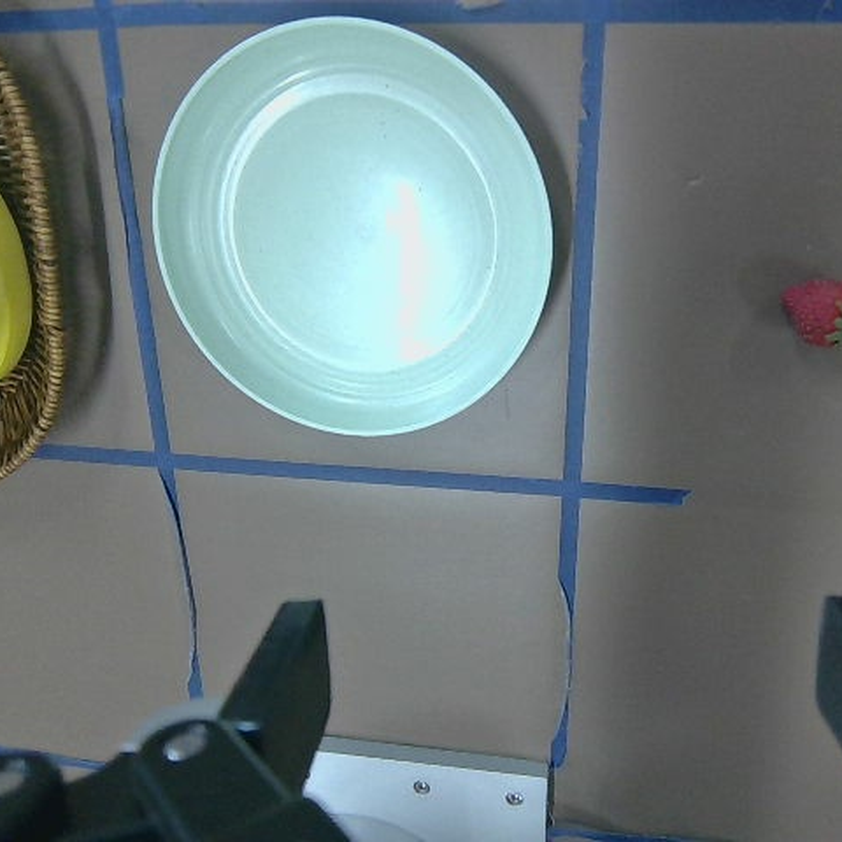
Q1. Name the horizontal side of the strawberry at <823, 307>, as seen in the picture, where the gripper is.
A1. left

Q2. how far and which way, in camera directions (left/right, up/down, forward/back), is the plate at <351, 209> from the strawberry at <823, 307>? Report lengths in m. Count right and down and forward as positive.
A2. (-0.219, -0.053, +0.034)

